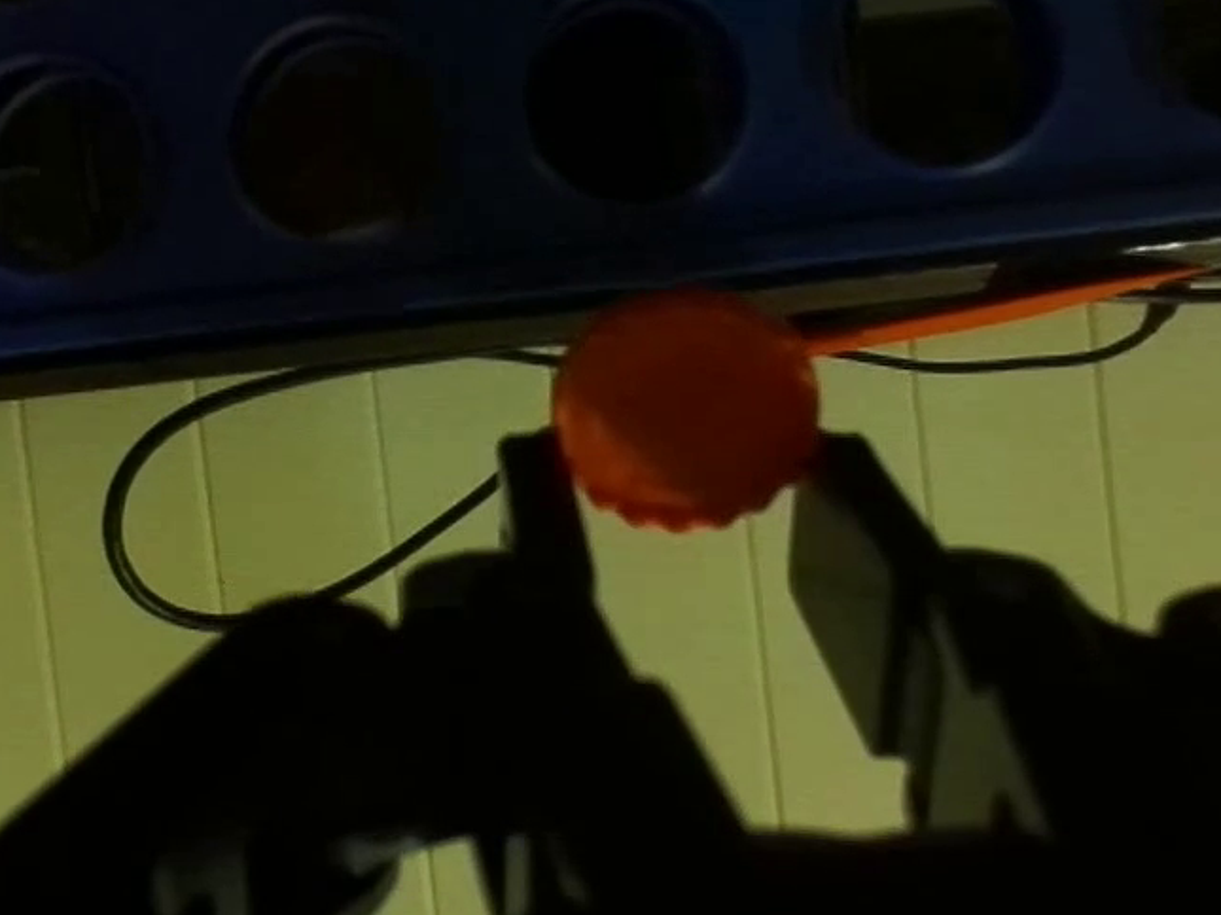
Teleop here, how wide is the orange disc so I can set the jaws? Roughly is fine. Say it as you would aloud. thirty millimetres
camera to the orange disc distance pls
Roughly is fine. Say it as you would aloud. one hundred fifty-nine millimetres
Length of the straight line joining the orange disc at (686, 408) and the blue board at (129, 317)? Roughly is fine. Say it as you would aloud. sixty-six millimetres
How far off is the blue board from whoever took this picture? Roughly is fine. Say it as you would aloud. one hundred sixty-three millimetres
